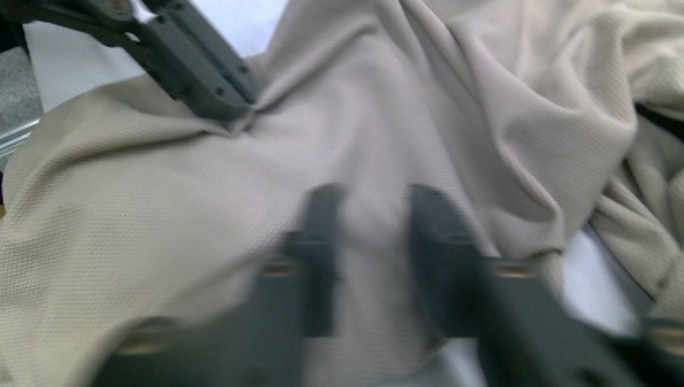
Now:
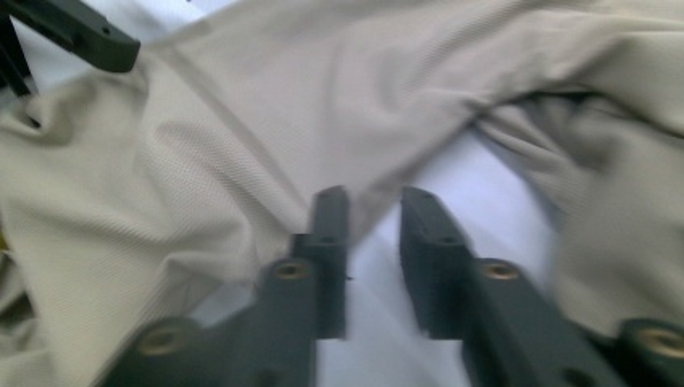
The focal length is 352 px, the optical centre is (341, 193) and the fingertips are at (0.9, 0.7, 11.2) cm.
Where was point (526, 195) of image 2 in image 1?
[601, 265]
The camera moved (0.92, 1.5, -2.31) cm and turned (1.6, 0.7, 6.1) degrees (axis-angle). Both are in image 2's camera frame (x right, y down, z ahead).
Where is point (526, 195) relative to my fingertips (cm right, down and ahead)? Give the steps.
In image 1: (601, 265)
Lens distortion: small
Corrected for the turn = (601, 265) rotated by (-1.6, -0.7, -6.1) degrees = (602, 247)
Parallax in x = 602 − 526 = 76 px
Pixels from centre = 602 − 341 = 261 px
Depth = (focal length × move right − pixels from centre × move ahead) ÷ parallax = (352 × 0.92 − 261 × (-2.31)) ÷ 76 = (323.84 − (-602.91)) ÷ 76 = 926.75 ÷ 76 = 12.2 cm
Right of the camera = (x − centre x) × depth ÷ focal length = (526 − 341) × 12.2 ÷ 352 = 6.4 cm
Down from the camera = (y − centre y) × depth ÷ focal length = (195 − 193) × 12.2 ÷ 352 = 0.1 cm
Offset = (right, down, depth) − fingertips = (6.4, 0.1, 12.2) − (0.9, 0.7, 11.2) = (5.5, -0.6, 1.0) cm
Would the fingertips close on that exact spot? no
